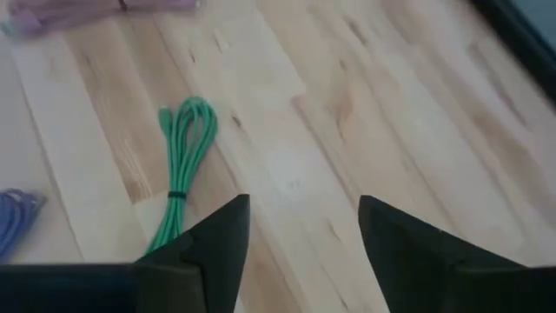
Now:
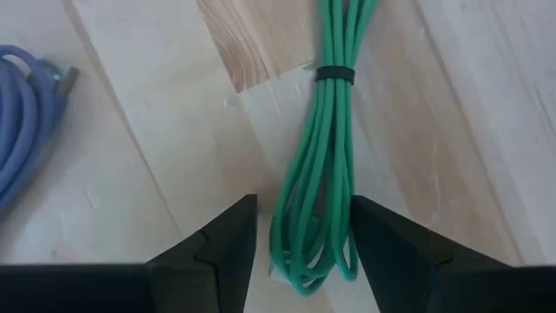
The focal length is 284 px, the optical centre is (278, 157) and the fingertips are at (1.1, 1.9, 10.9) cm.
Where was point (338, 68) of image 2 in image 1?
[178, 192]
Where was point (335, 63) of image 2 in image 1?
[177, 190]
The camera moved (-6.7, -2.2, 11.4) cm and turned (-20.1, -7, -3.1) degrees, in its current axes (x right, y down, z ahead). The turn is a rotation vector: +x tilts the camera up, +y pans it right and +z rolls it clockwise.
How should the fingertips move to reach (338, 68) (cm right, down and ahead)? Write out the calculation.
Match in image 1: (178, 192)
Lens distortion: small
Without the rotation = (178, 192) rotated by (20.1, 7, 3.1) degrees = (215, 87)
Disparity in x = 215 - 338 = -123 px
Pixels from centre = 215 - 278 = -63 px
Depth = (focal length · move right - pixels from centre · move ahead) / disparity = (284 · (-6.7) - (-63) · 11.4) / (-123) = (-1902.8 - (-718.2)) / (-123) = -1184.6 / (-123) = 9.6 cm
Right of the camera = (x - centre x) · depth / focal length = (338 - 278) · 9.6 / 284 = 2.0 cm
Down from the camera = (y - centre y) · depth / focal length = (68 - 157) · 9.6 / 284 = -3.0 cm
Offset = (right, down, depth) - fingertips = (2.0, -3.0, 9.6) - (1.1, 1.9, 10.9) = (0.9, -4.9, -1.3) cm
Between the fingers? no
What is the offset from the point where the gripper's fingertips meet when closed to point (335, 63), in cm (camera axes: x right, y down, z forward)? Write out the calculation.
Match in image 1: (177, 190)
Lens distortion: small
Without the rotation = (177, 190) rotated by (20.1, 7, 3.1) degrees = (214, 85)
Disparity in x = 214 - 335 = -121 px
Pixels from centre = 214 - 278 = -64 px
Depth = (focal length · move right - pixels from centre · move ahead) / disparity = (284 · (-6.7) - (-64) · 11.4) / (-121) = (-1902.8 - (-729.6)) / (-121) = -1173.2 / (-121) = 9.7 cm
Right of the camera = (x - centre x) · depth / focal length = (335 - 278) · 9.7 / 284 = 1.9 cm
Down from the camera = (y - centre y) · depth / focal length = (63 - 157) · 9.7 / 284 = -3.2 cm
Offset = (right, down, depth) - fingertips = (1.9, -3.2, 9.7) - (1.1, 1.9, 10.9) = (0.8, -5.1, -1.2) cm
Between the fingers? no
